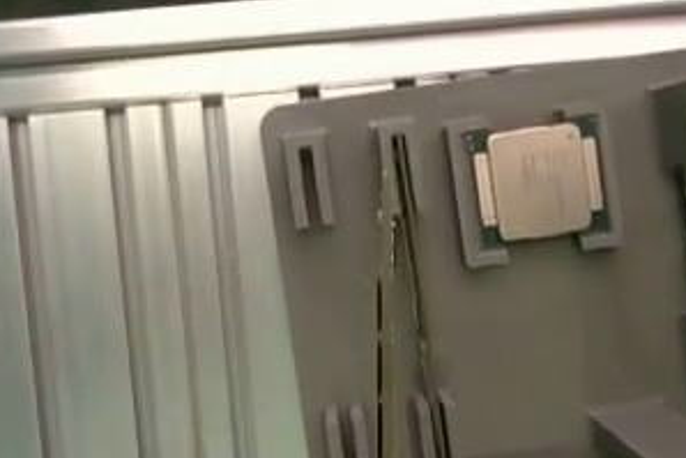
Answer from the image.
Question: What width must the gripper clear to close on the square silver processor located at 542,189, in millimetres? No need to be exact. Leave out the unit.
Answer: 49

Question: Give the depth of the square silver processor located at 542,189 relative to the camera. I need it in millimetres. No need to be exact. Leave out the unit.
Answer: 356

